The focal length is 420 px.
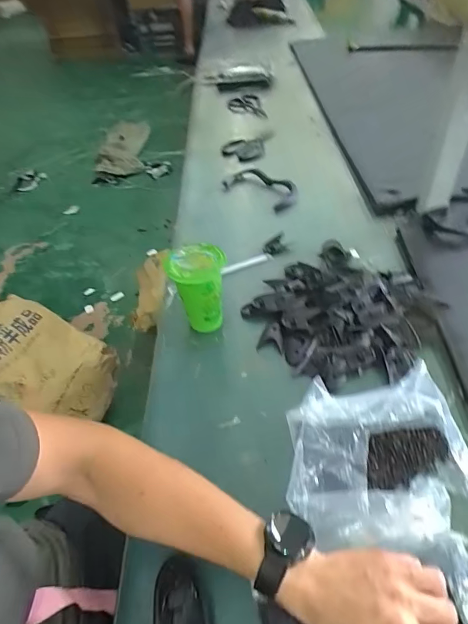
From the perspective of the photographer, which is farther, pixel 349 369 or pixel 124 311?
pixel 124 311

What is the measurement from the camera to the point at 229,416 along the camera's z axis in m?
0.571

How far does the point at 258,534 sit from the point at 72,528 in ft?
1.072

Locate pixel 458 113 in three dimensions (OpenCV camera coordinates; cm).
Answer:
(39.1, -34.5, 72.2)

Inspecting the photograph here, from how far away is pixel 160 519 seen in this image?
0.386 meters

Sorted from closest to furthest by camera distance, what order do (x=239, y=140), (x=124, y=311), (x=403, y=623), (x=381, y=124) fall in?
(x=403, y=623) < (x=239, y=140) < (x=381, y=124) < (x=124, y=311)

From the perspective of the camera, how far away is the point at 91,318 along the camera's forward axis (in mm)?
1707

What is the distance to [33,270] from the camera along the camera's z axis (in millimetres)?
1911

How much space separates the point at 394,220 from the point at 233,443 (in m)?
0.569

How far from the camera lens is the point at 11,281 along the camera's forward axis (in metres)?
1.872

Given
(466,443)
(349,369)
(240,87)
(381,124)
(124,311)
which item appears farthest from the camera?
(124,311)

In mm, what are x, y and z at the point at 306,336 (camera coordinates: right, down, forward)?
(110, 37, 636)

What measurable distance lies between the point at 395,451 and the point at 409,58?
1.429 metres

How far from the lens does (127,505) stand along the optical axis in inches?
15.16

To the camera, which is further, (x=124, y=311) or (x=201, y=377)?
(x=124, y=311)

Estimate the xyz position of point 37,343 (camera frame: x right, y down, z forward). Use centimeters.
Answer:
(-60.2, 9.6, 127.3)

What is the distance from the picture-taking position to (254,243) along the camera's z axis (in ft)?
2.712

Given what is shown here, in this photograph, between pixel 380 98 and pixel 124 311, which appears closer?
pixel 380 98

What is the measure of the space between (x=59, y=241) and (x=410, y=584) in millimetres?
2015

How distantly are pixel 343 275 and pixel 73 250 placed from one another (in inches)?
62.50

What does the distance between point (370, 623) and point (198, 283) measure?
41.0 cm

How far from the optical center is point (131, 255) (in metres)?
1.995

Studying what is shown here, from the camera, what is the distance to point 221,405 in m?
0.584
